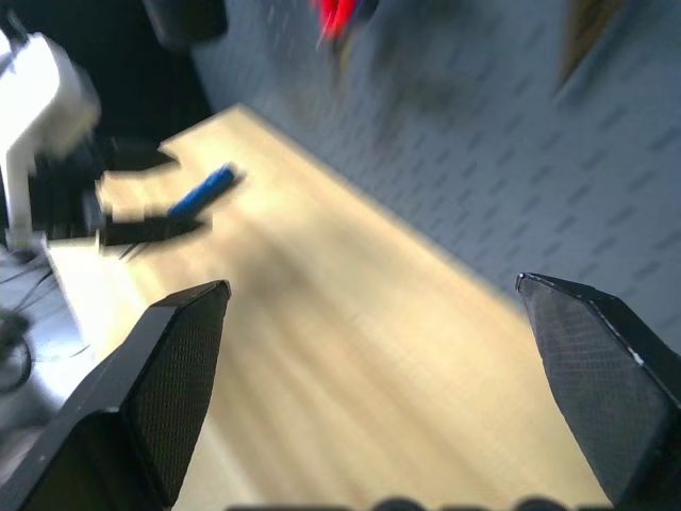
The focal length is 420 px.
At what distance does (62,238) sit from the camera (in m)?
0.253

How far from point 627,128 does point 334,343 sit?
22.6 centimetres

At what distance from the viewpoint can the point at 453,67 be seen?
0.253 m

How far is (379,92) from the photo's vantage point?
0.321 m

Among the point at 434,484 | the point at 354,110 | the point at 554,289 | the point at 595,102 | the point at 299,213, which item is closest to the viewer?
the point at 554,289

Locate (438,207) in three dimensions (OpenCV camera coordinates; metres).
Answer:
(0.082, -0.041, 0.343)

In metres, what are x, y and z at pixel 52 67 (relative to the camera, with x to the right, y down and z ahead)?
(-0.141, -0.093, 0.203)

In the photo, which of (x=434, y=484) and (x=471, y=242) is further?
(x=471, y=242)

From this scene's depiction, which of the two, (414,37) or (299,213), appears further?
(299,213)

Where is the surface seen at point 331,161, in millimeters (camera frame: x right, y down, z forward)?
(-7, -101, 446)

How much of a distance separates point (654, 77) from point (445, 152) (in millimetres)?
137

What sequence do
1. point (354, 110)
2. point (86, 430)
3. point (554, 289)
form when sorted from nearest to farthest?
point (86, 430)
point (554, 289)
point (354, 110)

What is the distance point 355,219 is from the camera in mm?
410

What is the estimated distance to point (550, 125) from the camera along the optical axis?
22.7 centimetres

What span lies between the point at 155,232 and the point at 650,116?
29.0 centimetres

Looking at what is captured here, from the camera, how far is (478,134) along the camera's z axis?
0.269 metres

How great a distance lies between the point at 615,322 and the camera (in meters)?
0.072

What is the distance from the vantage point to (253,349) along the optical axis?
32.6 cm

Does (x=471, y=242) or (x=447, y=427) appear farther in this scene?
(x=471, y=242)

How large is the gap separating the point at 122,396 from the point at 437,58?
262 millimetres

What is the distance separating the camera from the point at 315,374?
30.7cm

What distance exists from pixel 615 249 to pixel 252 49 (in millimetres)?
399

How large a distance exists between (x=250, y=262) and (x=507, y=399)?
24.1 cm
